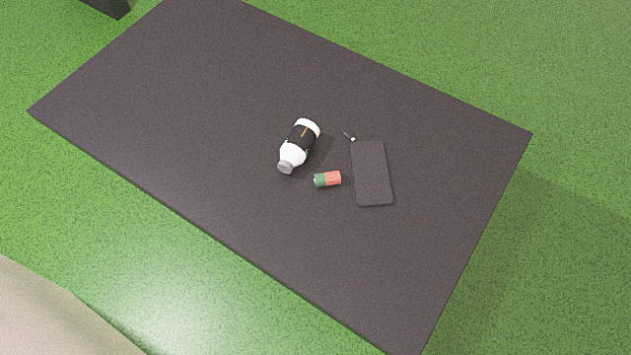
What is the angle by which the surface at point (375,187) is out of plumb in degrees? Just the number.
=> 90
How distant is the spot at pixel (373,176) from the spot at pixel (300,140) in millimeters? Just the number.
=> 160
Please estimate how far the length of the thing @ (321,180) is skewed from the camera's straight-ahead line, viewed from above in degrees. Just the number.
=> 83
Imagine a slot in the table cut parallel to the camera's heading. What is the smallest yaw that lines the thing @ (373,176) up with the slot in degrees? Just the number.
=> 3
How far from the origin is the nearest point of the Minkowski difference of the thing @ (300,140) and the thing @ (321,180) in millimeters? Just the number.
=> 33
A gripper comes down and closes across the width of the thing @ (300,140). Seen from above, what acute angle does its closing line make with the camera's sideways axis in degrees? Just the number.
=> 27
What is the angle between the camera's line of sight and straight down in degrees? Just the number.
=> 30
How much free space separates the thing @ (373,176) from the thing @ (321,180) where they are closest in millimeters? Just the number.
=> 26
